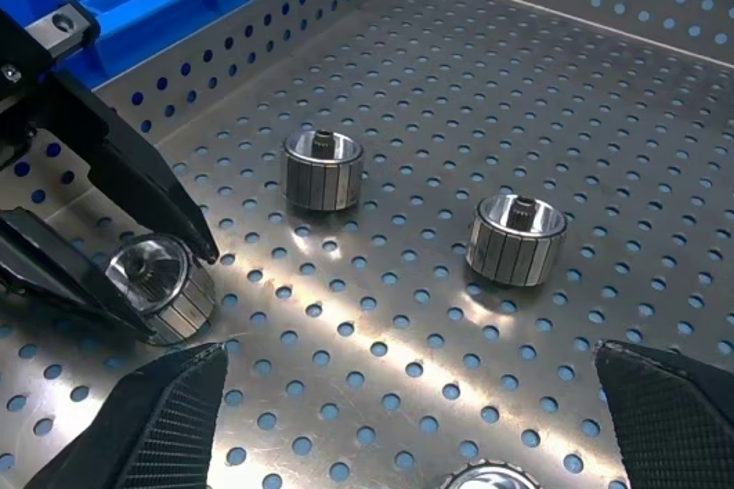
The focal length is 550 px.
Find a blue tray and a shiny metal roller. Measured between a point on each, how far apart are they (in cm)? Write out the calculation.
Blue tray: at (145, 7), depth ≈ 25.8 cm
Shiny metal roller: at (161, 278), depth ≈ 20.9 cm
Offset across the image ≈ 13.3 cm
Depth offset = 25.8 - 20.9 = 4.9 cm
Straight-line distance = √(offset across the image² + depth offset²) = √(13.3² + 4.9²) = 14.2 cm
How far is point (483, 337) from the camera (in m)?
0.227
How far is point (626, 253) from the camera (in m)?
0.258
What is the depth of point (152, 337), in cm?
20.6
